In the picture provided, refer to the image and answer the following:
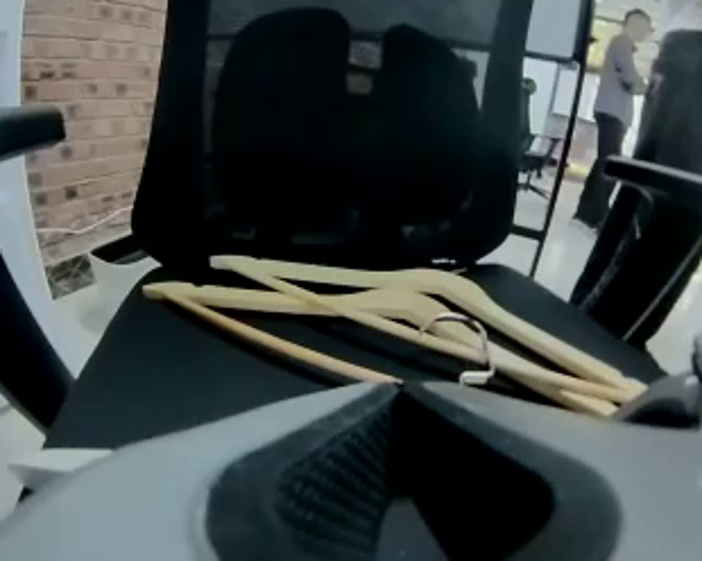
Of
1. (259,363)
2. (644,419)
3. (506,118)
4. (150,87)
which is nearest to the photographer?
(644,419)

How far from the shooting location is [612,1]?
8.912ft

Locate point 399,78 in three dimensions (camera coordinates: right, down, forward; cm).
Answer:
(5.2, -22.5, 33.3)

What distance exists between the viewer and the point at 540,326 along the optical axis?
314mm

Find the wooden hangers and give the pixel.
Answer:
(392, 301)

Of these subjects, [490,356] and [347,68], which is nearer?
[490,356]

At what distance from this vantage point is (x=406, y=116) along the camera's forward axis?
353mm

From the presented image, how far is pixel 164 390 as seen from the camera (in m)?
0.20

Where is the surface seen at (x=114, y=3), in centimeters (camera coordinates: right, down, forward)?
(-69.9, -74.4, 67.1)

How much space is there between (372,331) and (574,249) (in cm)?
224.6

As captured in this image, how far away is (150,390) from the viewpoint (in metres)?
0.20

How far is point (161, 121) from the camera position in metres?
0.30

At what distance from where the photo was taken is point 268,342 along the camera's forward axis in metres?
0.26

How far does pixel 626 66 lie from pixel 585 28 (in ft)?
6.24

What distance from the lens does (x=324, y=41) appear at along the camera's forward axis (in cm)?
30.2

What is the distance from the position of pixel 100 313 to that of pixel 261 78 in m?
0.83

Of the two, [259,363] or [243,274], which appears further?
[243,274]

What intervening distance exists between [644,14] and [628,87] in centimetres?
56.0
